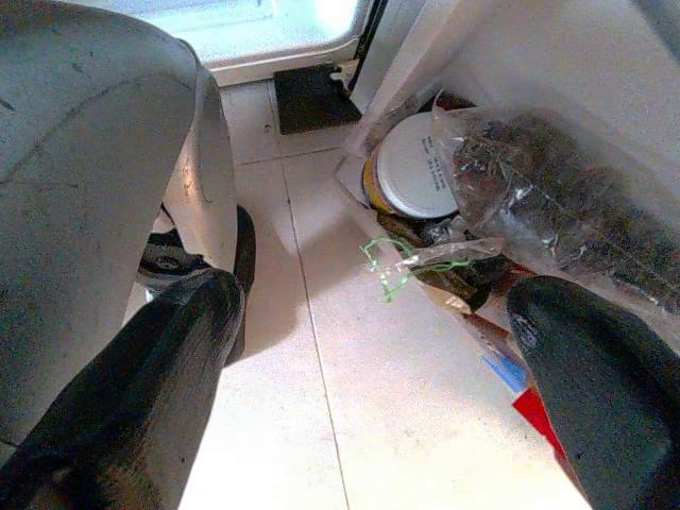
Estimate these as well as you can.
Question: What's the distance to the spot at [385, 434] from the camera position? [inches] A rough figure will do. Digits only.
Answer: 21

Question: Range to the spot at [434, 352]? [inches] A rough figure will do. Digits only.
Answer: 21

Question: How far would I have to move to get from the spot at [340, 323] to the spot at [291, 355] in a straight line? [inches] A rough figure will do. Digits only.
Answer: 3

Question: How far back from the lens is the spot at [600, 344]? [inches] A rough figure will do. Digits only.
Answer: 3

